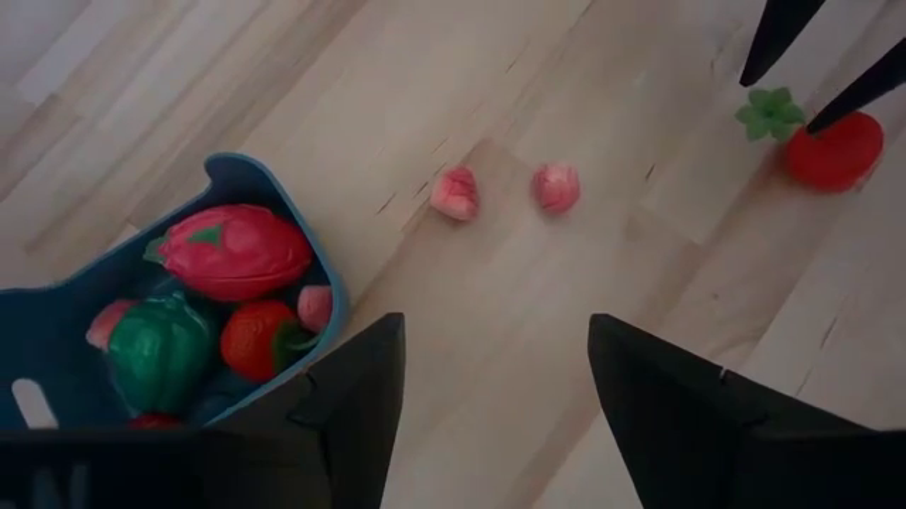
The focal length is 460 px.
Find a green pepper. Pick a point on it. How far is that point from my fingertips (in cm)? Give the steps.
Where the fingertips would meet: pixel (498, 338), depth ≈ 11.0 cm
Green pepper: pixel (162, 351), depth ≈ 21.2 cm
Forward = object depth − fingertip depth = 21.2 − 11.0 = 10.2 cm
Right of the fingertips ≈ -14.7 cm
Down from the fingertips ≈ 2.4 cm
Total distance = √(forward² + right² + down²) = √(10.2² + (-14.7)² + 2.4²) = 18.1 cm
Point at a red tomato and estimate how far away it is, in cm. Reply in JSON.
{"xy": [265, 341], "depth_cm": 21.8}
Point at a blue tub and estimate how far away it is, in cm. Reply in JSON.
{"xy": [48, 355], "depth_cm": 22.4}
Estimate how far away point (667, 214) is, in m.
0.253
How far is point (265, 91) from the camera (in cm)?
27.2
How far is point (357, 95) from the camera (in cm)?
27.0
